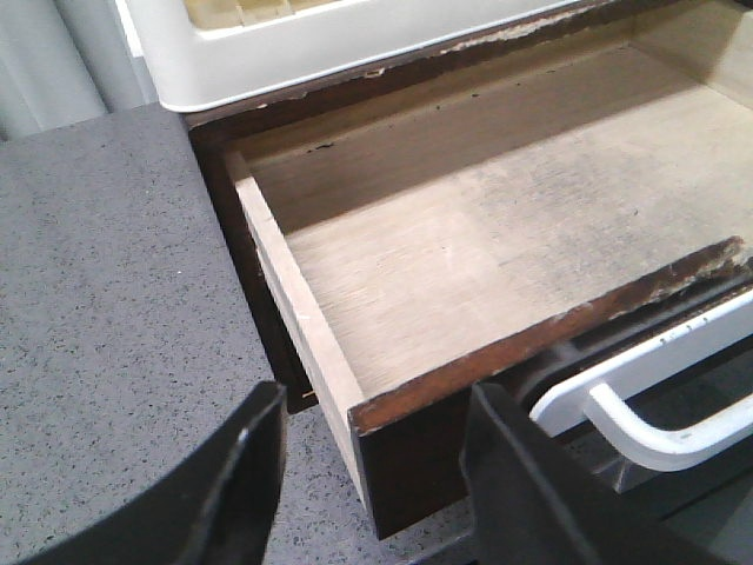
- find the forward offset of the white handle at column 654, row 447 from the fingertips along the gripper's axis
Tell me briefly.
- 0.04 meters along the approach axis.
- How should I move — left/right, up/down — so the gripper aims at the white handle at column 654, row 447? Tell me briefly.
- 0.08 meters right and 0.04 meters down in the gripper's frame.
